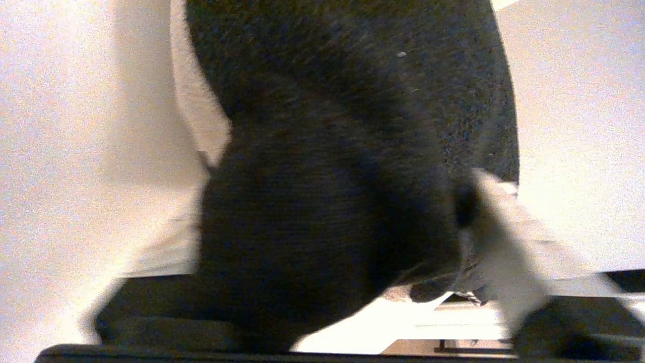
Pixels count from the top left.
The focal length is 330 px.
**What distance is the point at x=591, y=155 from the camera at?**
0.492 m

**What is the distance between the camera and the point at x=623, y=262?**
0.457 m

**Depth of the point at x=576, y=143 from the viewer?**
0.504 m

**How much distance lies between the point at x=576, y=143 and the point at x=604, y=196, point to point?**
0.088 m

**Taking depth into account, what's the distance between the point at x=591, y=155 and the point at x=623, y=262?**
0.158 m

**Estimate the camera's range to the point at x=604, y=196.**
0.477 m

**How far away does the point at x=601, y=202 sit from the point where this was shot?**
0.477 m

